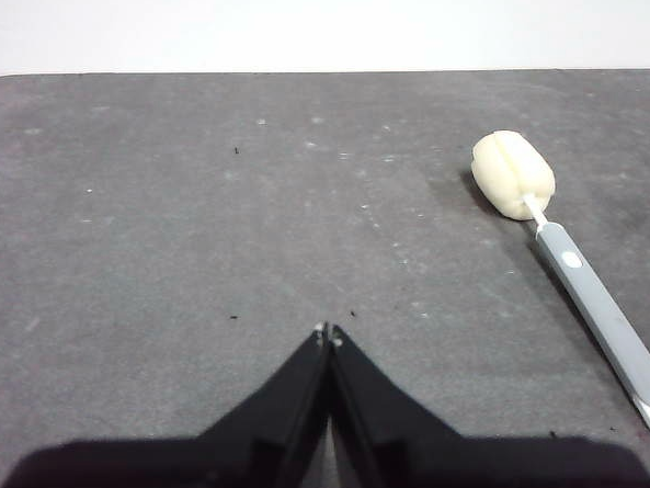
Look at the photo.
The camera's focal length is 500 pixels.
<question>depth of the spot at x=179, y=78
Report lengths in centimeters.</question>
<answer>The distance from the camera to the spot at x=179, y=78 is 68.6cm.</answer>
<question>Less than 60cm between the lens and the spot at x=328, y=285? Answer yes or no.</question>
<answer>yes</answer>
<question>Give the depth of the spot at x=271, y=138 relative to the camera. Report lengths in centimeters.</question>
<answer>The spot at x=271, y=138 has a depth from the camera of 52.9cm.</answer>
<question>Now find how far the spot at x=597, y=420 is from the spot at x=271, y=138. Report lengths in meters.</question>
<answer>distance from the spot at x=271, y=138 to the spot at x=597, y=420 is roughly 0.395m</answer>
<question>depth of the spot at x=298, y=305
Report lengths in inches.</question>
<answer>The depth of the spot at x=298, y=305 is 12.3in.</answer>
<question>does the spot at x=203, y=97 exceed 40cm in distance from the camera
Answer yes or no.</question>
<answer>yes</answer>
